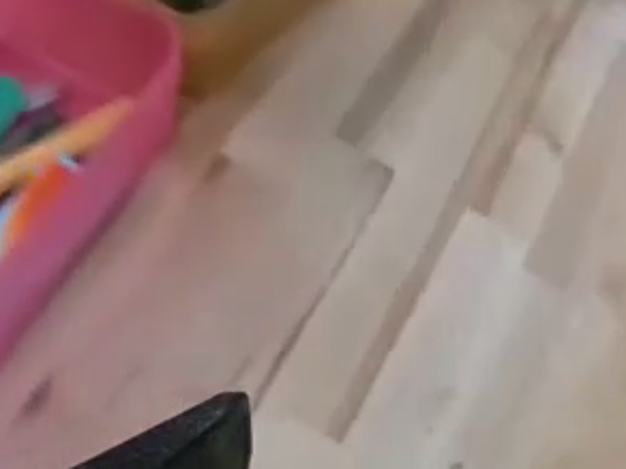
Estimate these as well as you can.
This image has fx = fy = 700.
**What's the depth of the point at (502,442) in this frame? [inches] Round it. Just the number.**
13

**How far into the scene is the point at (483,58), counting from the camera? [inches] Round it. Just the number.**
18

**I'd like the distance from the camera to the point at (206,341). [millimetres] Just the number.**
340

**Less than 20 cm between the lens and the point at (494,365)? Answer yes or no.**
No.

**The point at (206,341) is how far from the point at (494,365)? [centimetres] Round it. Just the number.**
14

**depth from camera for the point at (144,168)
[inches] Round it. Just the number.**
15

